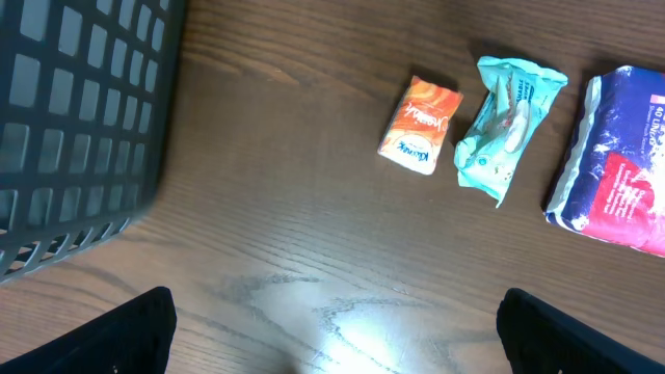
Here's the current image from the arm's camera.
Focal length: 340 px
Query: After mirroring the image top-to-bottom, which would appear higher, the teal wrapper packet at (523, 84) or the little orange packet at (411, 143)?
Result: The little orange packet.
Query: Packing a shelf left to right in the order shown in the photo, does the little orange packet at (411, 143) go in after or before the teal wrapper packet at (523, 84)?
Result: Before.
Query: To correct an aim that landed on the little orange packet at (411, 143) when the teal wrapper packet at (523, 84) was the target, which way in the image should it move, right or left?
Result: Right.
